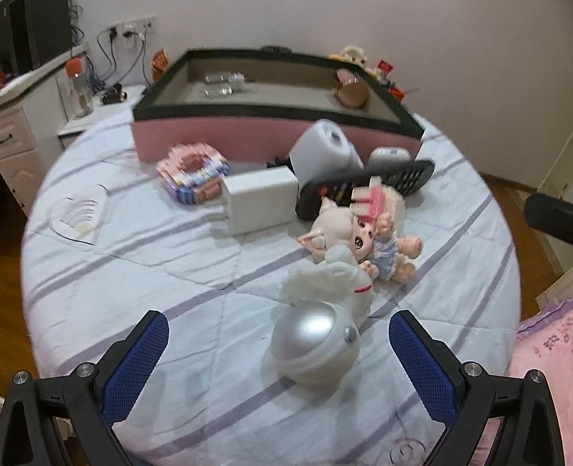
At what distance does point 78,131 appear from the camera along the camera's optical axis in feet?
2.44

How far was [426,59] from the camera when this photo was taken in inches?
41.37

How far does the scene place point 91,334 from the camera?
123 mm

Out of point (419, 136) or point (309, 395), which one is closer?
point (309, 395)

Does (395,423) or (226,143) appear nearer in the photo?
(395,423)

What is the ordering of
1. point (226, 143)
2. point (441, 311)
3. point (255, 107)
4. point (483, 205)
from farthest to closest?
point (483, 205)
point (226, 143)
point (255, 107)
point (441, 311)

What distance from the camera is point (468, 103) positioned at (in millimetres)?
1250

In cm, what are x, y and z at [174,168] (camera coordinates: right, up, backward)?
(-8.8, 5.1, -19.4)

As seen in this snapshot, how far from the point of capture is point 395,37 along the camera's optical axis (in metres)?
0.96

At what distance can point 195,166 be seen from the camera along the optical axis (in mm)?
204

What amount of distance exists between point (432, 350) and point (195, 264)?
5.69 inches

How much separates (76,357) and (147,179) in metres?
0.16

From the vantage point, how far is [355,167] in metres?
0.20

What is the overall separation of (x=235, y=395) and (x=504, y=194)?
2613mm

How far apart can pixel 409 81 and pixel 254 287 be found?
1479mm

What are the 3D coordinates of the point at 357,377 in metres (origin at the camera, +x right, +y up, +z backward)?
(0.041, -0.082, -0.133)

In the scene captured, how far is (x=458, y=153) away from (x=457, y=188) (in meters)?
0.12

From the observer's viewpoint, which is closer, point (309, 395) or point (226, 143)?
point (309, 395)

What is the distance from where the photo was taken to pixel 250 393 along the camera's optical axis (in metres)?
0.12

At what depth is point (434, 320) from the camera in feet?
0.53

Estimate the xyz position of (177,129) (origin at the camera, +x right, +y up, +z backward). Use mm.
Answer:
(-96, 91, -210)

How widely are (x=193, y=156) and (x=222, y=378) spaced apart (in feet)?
0.55

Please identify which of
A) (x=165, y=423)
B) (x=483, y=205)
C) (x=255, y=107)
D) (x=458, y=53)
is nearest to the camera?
(x=165, y=423)
